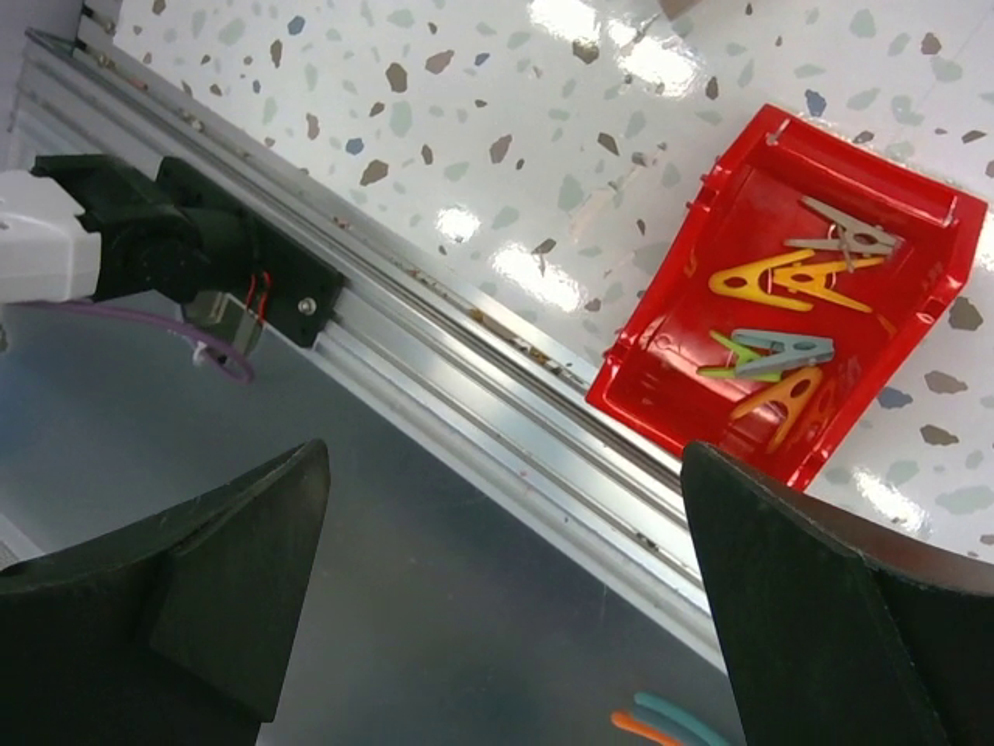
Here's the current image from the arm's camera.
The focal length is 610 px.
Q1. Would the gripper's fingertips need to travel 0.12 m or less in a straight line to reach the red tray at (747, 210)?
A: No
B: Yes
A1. A

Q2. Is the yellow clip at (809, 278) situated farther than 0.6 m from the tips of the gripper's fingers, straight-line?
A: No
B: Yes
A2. A

